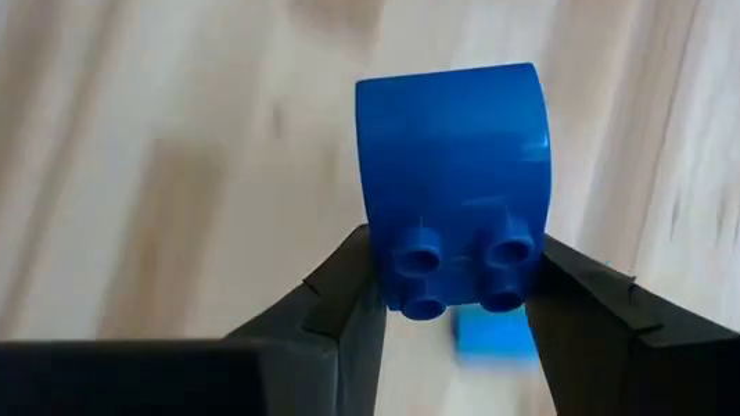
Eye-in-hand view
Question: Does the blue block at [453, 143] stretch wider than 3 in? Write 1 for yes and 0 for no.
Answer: 0

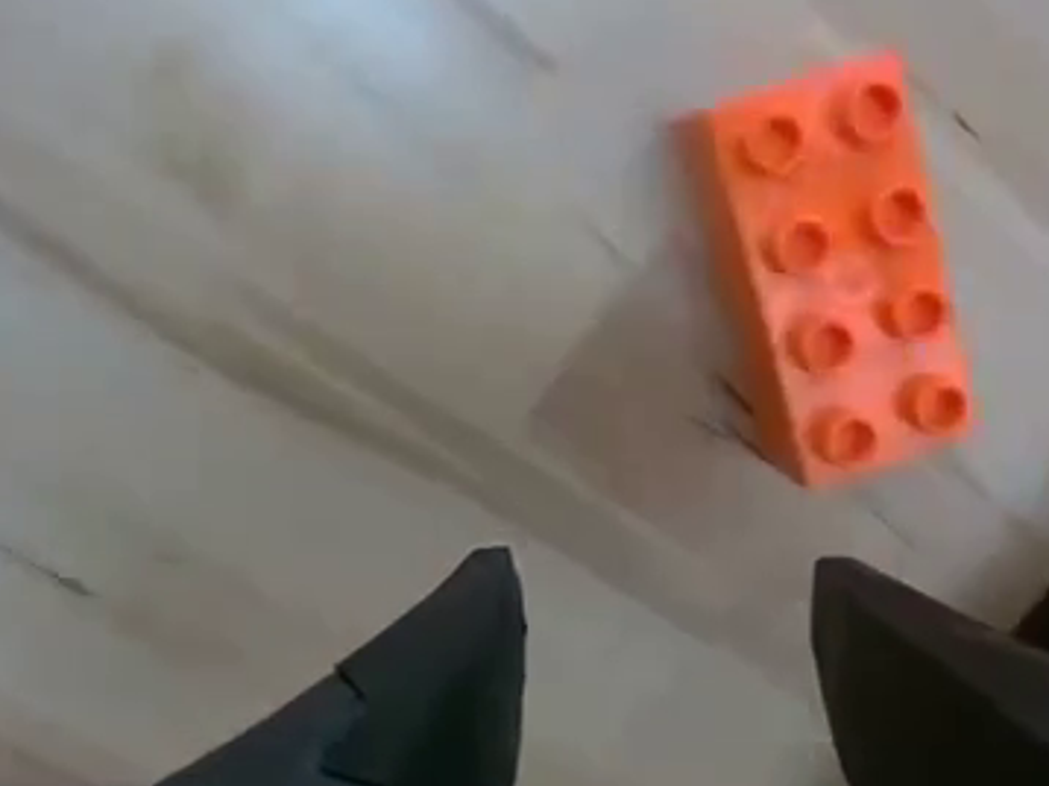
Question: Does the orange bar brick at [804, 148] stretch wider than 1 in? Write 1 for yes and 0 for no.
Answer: 1

